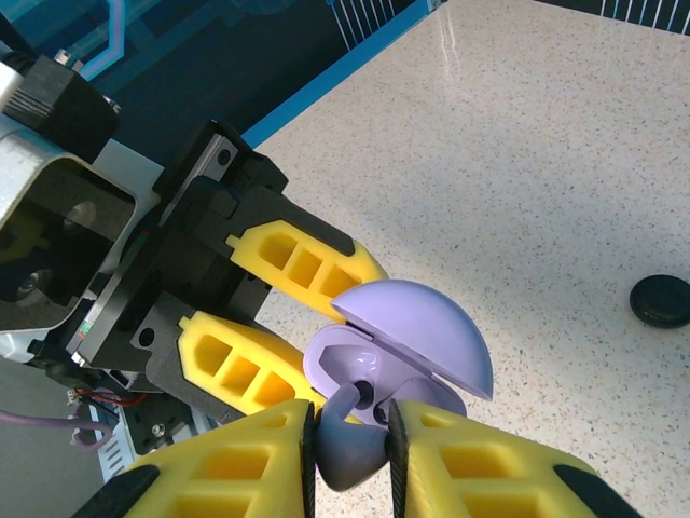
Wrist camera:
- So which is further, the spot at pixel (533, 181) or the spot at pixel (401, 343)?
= spot at pixel (533, 181)
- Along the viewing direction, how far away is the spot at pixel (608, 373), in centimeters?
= 35.7
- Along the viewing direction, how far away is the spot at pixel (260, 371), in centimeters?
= 12.7
